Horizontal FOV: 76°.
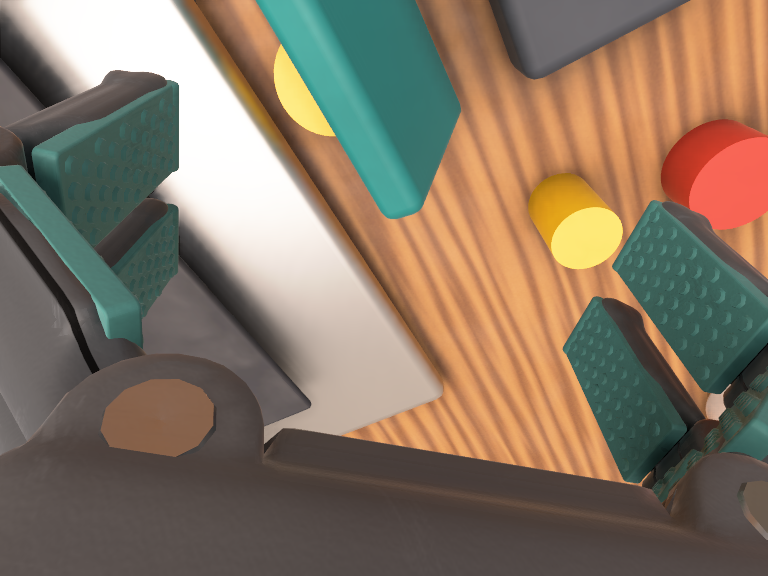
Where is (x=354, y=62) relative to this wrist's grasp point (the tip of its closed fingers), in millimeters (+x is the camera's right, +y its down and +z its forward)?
(-15, -65, 44)

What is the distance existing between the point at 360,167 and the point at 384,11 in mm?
67

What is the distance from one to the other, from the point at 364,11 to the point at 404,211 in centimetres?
7.6

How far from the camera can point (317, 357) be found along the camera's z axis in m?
0.363

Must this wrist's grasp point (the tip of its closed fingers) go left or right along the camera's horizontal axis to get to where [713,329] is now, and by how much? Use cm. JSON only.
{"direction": "right", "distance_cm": 5.9}

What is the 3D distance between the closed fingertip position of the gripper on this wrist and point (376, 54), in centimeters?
9.6

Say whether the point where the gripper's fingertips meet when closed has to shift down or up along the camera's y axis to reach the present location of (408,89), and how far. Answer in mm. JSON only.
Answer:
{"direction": "up", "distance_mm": 70}

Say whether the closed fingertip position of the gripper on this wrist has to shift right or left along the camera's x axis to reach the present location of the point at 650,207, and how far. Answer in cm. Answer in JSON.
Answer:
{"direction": "right", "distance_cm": 6.0}

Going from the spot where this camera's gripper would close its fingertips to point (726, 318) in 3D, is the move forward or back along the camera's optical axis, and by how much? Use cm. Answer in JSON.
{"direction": "back", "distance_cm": 3.6}

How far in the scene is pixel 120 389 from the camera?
0.040 m

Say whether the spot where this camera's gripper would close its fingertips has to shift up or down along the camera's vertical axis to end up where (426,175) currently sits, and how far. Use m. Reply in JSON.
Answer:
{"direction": "up", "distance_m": 0.033}

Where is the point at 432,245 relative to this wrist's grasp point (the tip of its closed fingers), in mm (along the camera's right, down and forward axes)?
(29, -16, 211)

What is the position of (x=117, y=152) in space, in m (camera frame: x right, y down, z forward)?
(-0.046, -0.023, 0.086)

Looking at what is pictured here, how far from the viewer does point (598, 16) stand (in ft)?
0.747

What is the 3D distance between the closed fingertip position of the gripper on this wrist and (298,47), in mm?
84

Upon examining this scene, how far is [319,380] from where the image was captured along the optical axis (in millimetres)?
376

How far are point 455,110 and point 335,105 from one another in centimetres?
9.6

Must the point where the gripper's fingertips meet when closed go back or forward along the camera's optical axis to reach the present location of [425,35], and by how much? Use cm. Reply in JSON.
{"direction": "forward", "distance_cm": 10.8}

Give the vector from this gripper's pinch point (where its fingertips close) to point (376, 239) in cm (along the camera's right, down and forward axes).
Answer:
(-1.0, -1.9, 20.8)

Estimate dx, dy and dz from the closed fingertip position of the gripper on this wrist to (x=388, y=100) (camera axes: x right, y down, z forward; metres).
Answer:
(-0.003, -0.058, 0.061)
